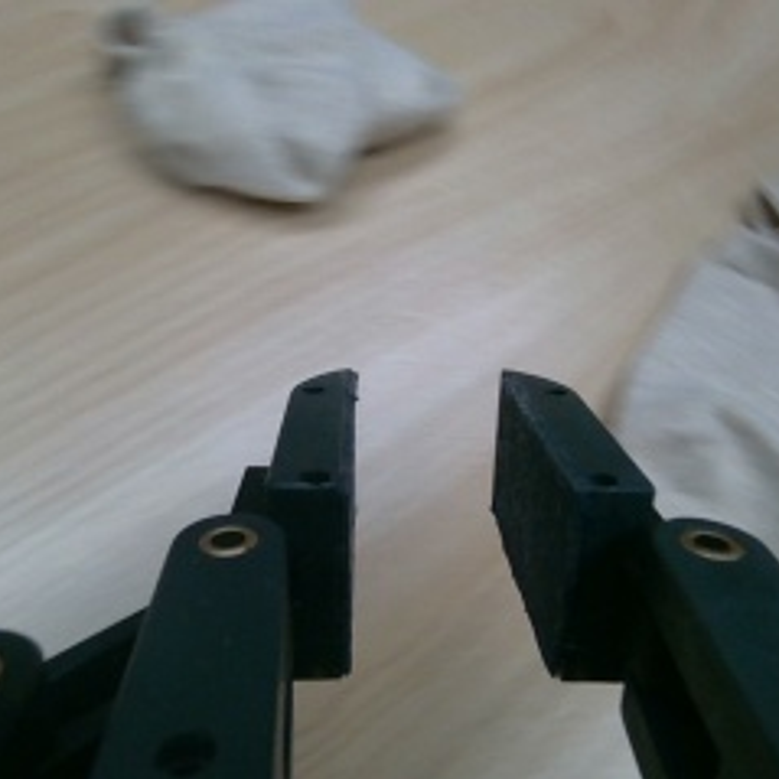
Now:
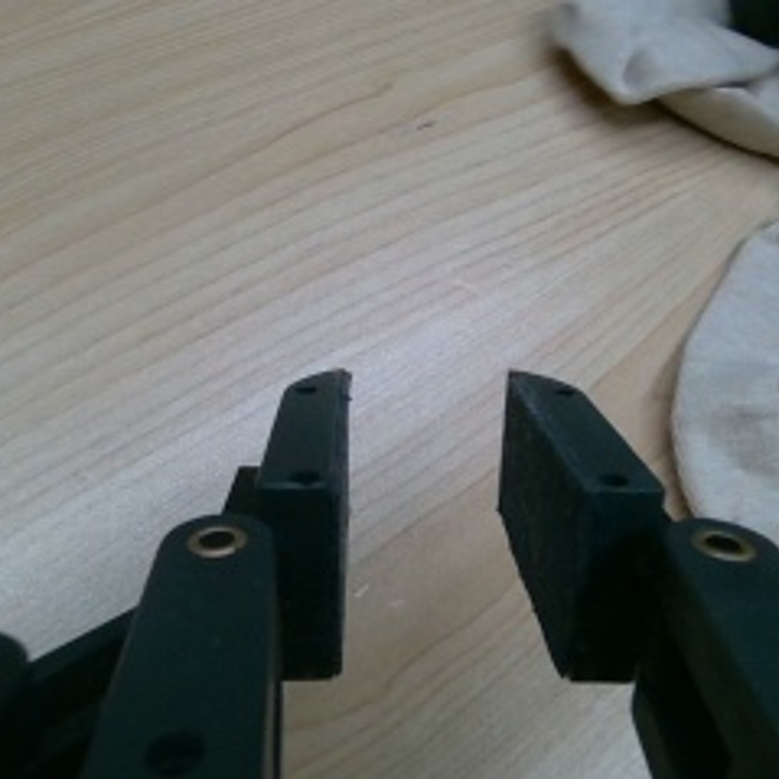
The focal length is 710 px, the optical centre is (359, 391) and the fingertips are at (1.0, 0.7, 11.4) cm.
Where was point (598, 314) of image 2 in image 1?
[549, 341]
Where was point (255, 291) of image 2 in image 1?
[208, 326]
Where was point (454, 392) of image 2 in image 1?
[412, 417]
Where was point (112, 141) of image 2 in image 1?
[70, 181]
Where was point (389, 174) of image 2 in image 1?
[344, 204]
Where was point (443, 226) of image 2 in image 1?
[395, 256]
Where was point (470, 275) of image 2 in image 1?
[419, 306]
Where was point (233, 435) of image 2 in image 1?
[188, 468]
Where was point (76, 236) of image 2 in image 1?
[35, 276]
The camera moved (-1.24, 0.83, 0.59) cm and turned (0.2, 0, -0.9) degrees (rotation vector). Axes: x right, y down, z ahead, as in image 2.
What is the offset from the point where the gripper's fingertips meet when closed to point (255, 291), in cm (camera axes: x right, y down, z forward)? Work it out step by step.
In image 1: (208, 326)
Lens distortion: small
Corrected for the turn = (208, 326) rotated by (-0.2, 0, 0.9) degrees = (209, 326)
Disparity in x = 209 - 255 = -46 px
Pixels from centre = 209 - 359 = -150 px
Depth = (focal length × move right - pixels from centre × move ahead) / disparity = (710 × (-1.24) - (-150) × 0.59) / (-46) = (-880.4 - (-88.5)) / (-46) = -791.9 / (-46) = 17.2 cm
Right of the camera = (x - centre x) × depth / focal length = (255 - 359) × 17.2 / 710 = -2.5 cm
Down from the camera = (y - centre y) × depth / focal length = (291 - 391) × 17.2 / 710 = -2.4 cm
Offset = (right, down, depth) - fingertips = (-2.5, -2.4, 17.2) - (1.0, 0.7, 11.4) = (-3.5, -3.1, 5.8) cm
If I closed now, would that point be between the fingertips? no
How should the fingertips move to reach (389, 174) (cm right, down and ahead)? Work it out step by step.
In image 1: (344, 204)
Lens distortion: small
Corrected for the turn = (344, 204) rotated by (-0.2, 0, 0.9) degrees = (347, 206)
Disparity in x = 347 - 389 = -42 px
Pixels from centre = 347 - 359 = -12 px
Depth = (focal length × move right - pixels from centre × move ahead) / disparity = (710 × (-1.24) - (-12) × 0.59) / (-42) = (-880.4 - (-7.08)) / (-42) = -873.32 / (-42) = 20.8 cm
Right of the camera = (x - centre x) × depth / focal length = (389 - 359) × 20.8 / 710 = 0.9 cm
Down from the camera = (y - centre y) × depth / focal length = (174 - 391) × 20.8 / 710 = -6.4 cm
Offset = (right, down, depth) - fingertips = (0.9, -6.4, 20.8) - (1.0, 0.7, 11.4) = (-0.1, -7.1, 9.4) cm
If I closed now, would that point be between the fingertips? no
